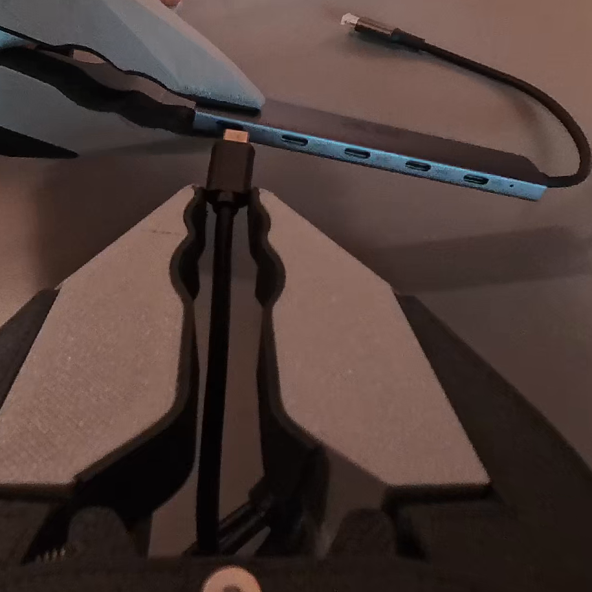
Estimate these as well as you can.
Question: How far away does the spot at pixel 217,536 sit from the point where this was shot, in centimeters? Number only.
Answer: 18.0

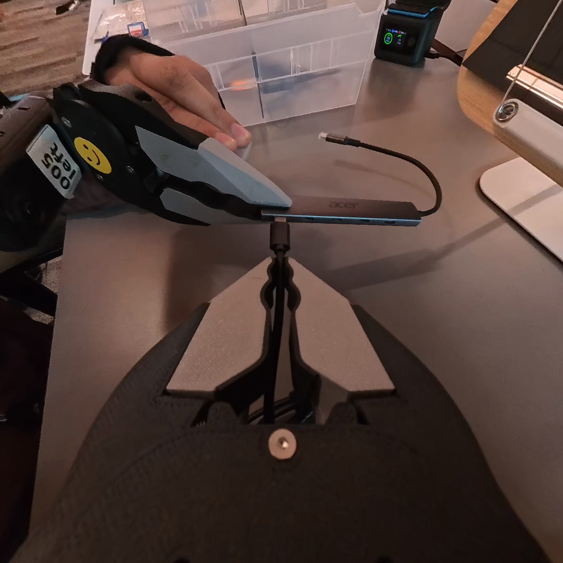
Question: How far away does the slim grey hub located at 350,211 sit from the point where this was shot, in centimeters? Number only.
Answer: 16.8

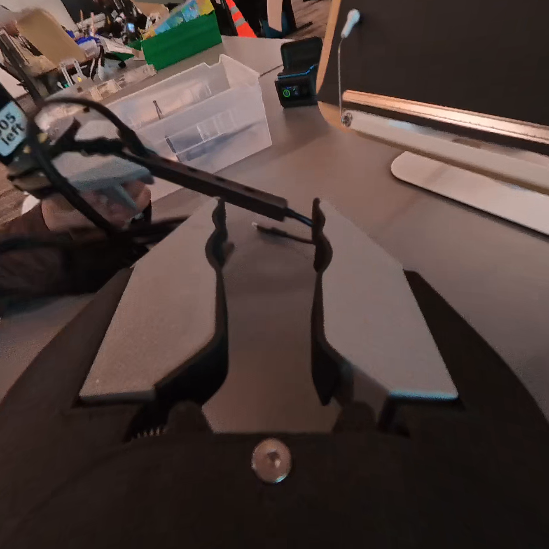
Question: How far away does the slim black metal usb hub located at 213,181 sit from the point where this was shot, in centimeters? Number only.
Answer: 21.4

